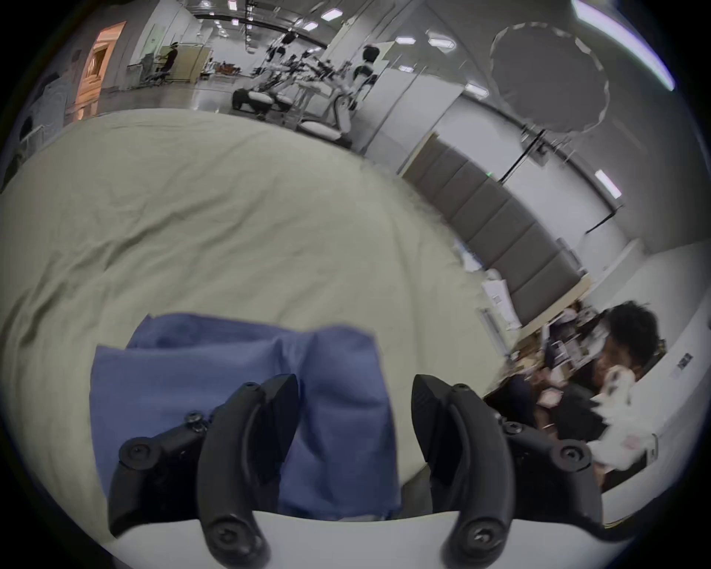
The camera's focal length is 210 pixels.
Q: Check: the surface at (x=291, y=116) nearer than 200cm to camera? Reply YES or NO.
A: NO
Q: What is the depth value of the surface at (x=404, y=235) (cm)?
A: 54.4cm or so.
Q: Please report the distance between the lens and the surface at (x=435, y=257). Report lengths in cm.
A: Approximately 57.3cm.
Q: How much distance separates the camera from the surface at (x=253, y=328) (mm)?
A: The surface at (x=253, y=328) sits about 183mm away.
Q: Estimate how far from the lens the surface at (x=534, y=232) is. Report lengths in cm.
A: 65.7cm, roughly.
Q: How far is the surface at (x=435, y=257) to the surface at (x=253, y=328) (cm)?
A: About 52.2cm apart.
